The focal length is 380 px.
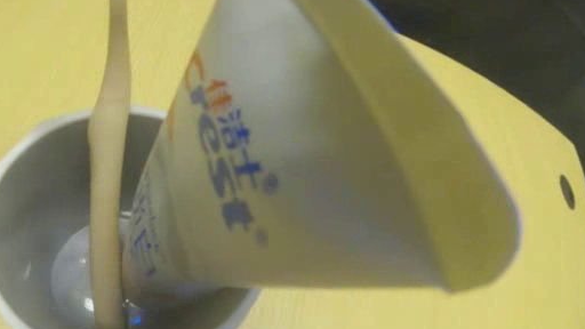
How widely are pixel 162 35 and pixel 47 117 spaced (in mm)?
149

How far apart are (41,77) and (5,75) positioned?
0.034 metres

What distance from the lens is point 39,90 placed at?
23.4cm

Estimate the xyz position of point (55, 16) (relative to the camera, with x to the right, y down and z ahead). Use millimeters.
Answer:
(-216, -181, 287)

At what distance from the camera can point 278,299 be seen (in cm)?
22.2

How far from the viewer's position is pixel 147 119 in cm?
11.0

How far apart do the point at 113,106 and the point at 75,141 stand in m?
0.018

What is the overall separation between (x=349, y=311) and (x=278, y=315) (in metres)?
0.055

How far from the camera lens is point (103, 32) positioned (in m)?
0.293

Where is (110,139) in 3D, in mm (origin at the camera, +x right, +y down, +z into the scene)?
(-54, -9, 101)

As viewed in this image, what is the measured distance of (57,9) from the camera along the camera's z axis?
0.295 metres

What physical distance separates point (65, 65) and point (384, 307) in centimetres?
33.7

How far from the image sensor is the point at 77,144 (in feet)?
0.336

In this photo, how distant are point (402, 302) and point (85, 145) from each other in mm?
255

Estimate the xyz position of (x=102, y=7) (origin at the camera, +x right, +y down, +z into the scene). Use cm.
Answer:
(-17.6, -19.4, 31.5)

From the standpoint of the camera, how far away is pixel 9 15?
0.269 metres

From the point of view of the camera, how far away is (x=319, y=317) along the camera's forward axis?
0.746ft

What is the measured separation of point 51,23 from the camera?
28.1cm
